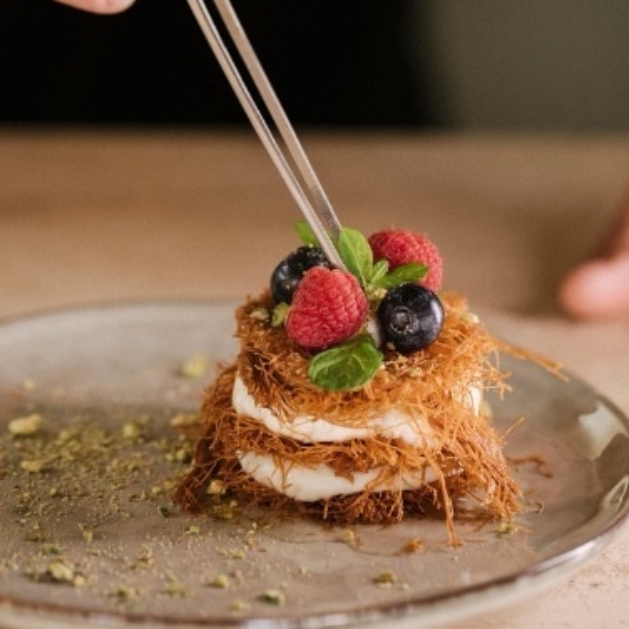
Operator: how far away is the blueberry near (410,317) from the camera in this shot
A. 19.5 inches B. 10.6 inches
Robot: A
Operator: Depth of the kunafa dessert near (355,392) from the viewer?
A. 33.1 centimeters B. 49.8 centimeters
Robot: B
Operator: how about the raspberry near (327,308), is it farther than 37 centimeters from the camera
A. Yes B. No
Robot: A
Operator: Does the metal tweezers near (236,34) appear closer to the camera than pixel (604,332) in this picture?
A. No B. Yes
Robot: B
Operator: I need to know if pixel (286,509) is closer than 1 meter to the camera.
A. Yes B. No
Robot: A
